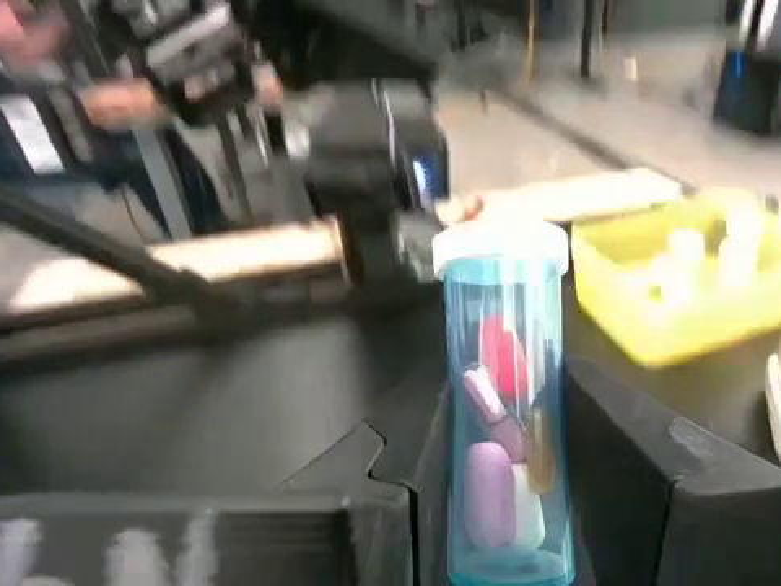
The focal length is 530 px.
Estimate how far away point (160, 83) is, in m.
0.201
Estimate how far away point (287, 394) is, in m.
0.389
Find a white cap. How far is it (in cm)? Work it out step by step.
Pixel: (521, 238)
Edge pixels: (431, 248), (568, 246)
Span in the image = sqrt((568 - 431)^2 + (248 - 246)^2) = 137 px
True span ≈ 2.4 cm
Distance from the camera = focal length * true span / span in the image = 530 * 2.4 / 137 = 9.3 cm
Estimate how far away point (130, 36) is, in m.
0.189
